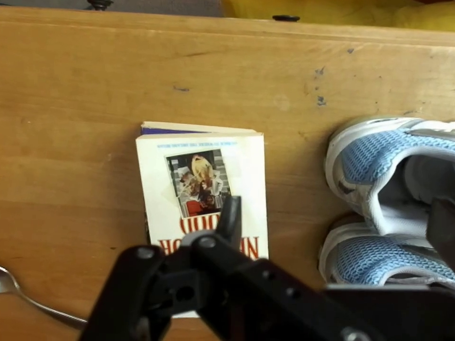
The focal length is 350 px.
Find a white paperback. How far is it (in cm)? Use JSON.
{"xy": [201, 160], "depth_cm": 29.3}
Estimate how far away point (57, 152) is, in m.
0.343
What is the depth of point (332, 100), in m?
0.322
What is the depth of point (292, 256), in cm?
37.2
